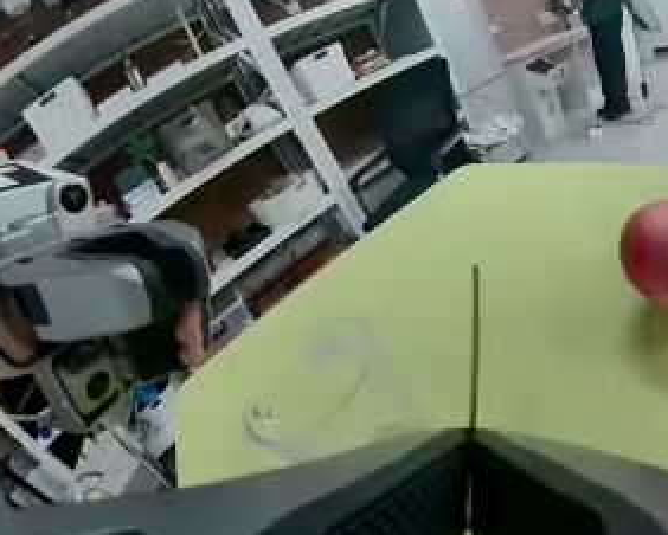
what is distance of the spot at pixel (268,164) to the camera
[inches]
Close to 82.9 in.
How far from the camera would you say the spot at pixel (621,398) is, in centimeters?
Approximately 15.0 cm.
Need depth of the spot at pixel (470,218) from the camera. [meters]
About 0.423 m from the camera.
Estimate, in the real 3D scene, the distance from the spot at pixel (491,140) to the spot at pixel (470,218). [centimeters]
Close to 143.6 cm.
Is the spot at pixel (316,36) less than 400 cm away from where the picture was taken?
yes
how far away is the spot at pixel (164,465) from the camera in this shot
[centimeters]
It's 170.6 cm away.
